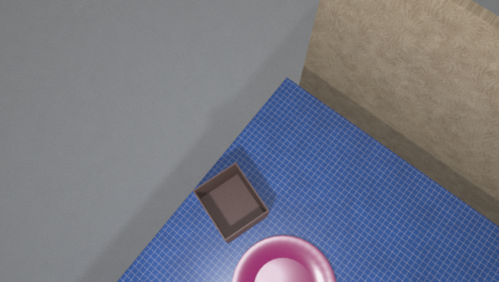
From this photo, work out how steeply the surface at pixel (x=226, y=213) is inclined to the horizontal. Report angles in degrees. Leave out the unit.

0

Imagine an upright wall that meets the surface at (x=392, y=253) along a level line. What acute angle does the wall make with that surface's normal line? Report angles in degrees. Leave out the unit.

0

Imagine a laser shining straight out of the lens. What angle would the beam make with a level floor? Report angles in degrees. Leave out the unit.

74

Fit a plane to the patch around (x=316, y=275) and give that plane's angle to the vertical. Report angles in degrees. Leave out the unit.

71

